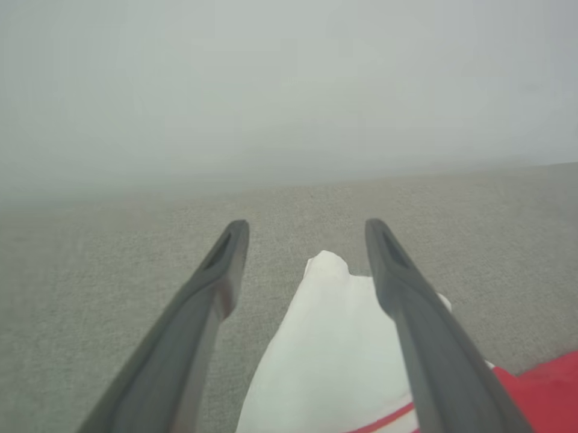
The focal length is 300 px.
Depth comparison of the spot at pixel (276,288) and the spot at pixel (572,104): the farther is the spot at pixel (572,104).
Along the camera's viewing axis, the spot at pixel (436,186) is 35 centimetres out.
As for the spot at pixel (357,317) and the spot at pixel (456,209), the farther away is the spot at pixel (456,209).
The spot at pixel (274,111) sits 41 centimetres from the camera.
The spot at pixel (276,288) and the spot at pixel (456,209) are 22 centimetres apart.
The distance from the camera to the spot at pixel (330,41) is 35 centimetres.
